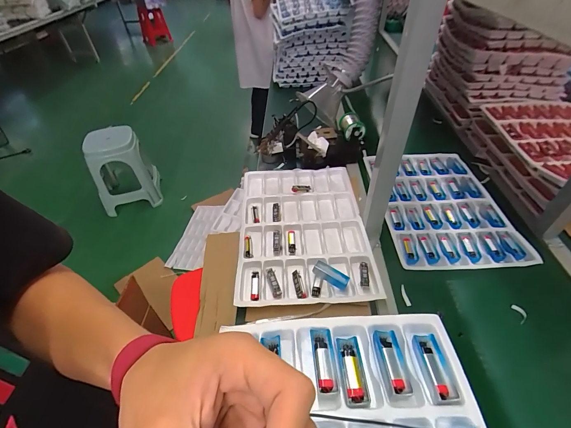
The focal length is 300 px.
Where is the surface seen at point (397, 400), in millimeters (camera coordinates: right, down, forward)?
(132, 220, 353)

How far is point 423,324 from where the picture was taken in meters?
0.419

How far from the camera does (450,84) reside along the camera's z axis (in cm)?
114.3

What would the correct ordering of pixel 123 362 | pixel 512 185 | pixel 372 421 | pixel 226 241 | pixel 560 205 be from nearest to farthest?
pixel 123 362, pixel 372 421, pixel 560 205, pixel 512 185, pixel 226 241

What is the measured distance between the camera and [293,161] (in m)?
1.011

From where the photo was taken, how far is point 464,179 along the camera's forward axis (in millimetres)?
888

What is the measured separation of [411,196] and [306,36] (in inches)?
32.88

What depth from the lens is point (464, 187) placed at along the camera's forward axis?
869mm

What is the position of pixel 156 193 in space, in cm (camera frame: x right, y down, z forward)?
(-81.6, -13.1, 189.0)

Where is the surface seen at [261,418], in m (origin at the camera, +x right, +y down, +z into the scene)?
(-0.012, 0.104, 0.152)

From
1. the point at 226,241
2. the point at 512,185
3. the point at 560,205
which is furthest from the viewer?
the point at 226,241

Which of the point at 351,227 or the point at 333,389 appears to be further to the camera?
the point at 351,227

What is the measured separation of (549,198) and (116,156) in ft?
6.203

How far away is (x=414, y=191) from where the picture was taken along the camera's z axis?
0.866 m

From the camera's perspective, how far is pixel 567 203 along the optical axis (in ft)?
2.214

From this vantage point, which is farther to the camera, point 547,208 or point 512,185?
point 512,185

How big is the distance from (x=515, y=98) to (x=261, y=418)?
1.235 metres

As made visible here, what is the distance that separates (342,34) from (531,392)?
4.270 ft

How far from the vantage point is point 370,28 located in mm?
870

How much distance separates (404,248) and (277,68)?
1.075m

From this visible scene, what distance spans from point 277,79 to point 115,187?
130.0 centimetres

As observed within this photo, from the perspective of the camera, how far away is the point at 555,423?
20.23 inches

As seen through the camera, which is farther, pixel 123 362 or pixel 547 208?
pixel 547 208
